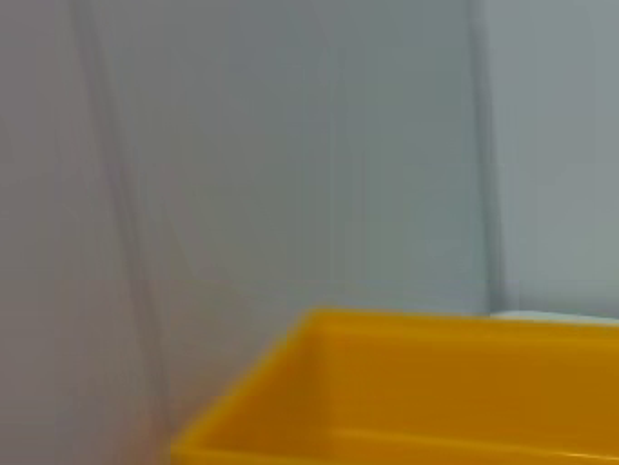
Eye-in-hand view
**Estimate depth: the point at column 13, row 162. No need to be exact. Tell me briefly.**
414 millimetres from the camera.

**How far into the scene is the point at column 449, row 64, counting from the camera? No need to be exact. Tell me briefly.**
793 millimetres, roughly.

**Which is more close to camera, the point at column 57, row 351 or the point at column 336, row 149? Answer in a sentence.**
The point at column 57, row 351 is closer.

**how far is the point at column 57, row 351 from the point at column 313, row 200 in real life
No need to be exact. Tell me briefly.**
218 millimetres or so.

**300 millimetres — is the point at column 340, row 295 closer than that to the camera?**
no

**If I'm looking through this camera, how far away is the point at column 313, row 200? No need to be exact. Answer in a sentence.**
It's 622 millimetres away.

